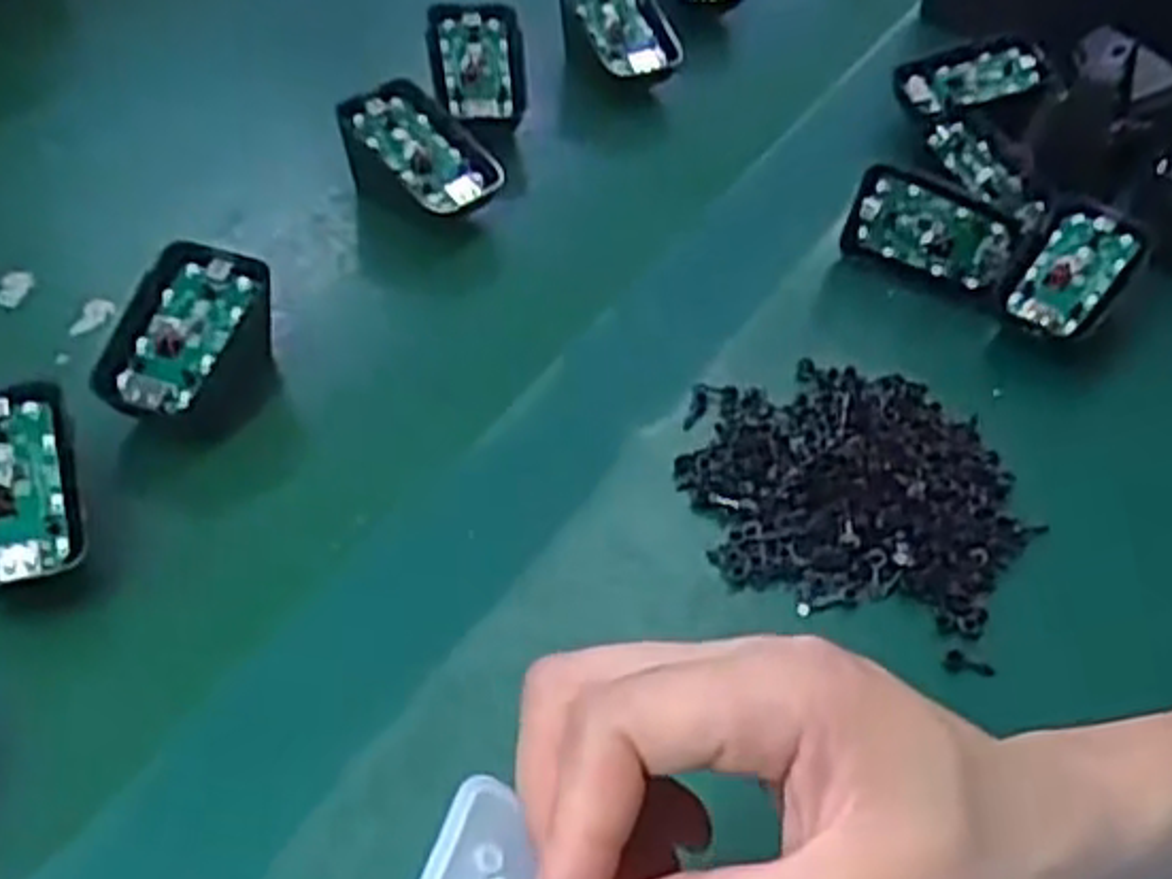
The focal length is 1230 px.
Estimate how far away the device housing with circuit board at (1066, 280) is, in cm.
50.3
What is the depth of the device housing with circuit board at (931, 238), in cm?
52.0
